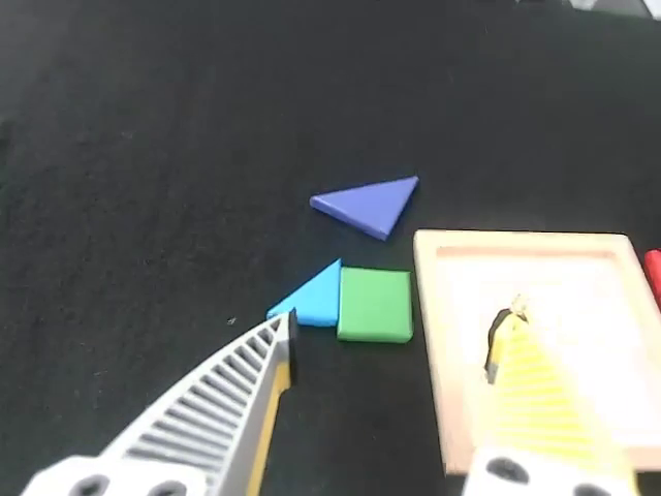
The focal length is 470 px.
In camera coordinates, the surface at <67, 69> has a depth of 0.303 m.
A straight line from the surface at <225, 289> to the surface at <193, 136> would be 0.104 m long.
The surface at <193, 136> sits 0.283 m from the camera.
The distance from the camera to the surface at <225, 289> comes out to 0.235 m.
